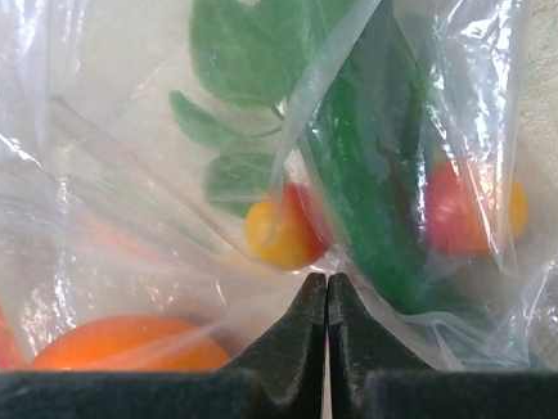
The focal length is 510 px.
Operator: Length of the straight line joining point [193, 273] and point [379, 90]? Give it in centimeters.
Robot: 10.2 cm
Operator: Can you estimate how far point [507, 274] is from point [432, 17]? Give it in centimeters.
Robot: 7.2 cm
Operator: Would point [507, 274] be farther from the viewpoint than point [193, 273]?
Robot: no
Operator: From where this photo was taken, how far away is point [432, 17]? Give it in centimeters.
Robot: 13.0 cm
Operator: Which sits closer to the camera, point [379, 90] or point [280, 323], in this frame?
Robot: point [280, 323]
Operator: need distance point [480, 120] to point [534, 228]
Give it in centimeters.
Robot: 3.2 cm
Operator: What depth does the camera see point [534, 228] at? Give it in centimeters.
Robot: 12.6 cm
Operator: Give me the range from the camera to point [480, 120]. Give it in centimeters.
Robot: 12.9 cm
